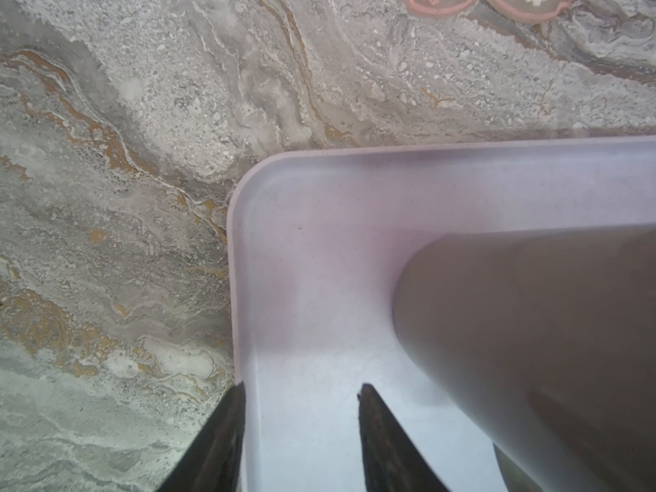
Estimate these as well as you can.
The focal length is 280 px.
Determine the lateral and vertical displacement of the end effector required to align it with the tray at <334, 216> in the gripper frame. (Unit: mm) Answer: right 19 mm, up 31 mm
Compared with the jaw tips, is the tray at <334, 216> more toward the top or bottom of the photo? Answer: top
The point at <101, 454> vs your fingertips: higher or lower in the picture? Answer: lower
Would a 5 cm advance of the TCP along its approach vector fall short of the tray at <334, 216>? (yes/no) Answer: yes
